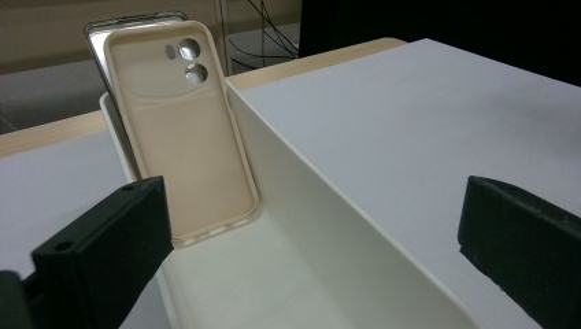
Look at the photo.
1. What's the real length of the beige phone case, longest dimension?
186 mm
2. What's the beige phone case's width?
82 mm
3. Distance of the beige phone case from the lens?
246 mm
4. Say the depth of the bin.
172 mm
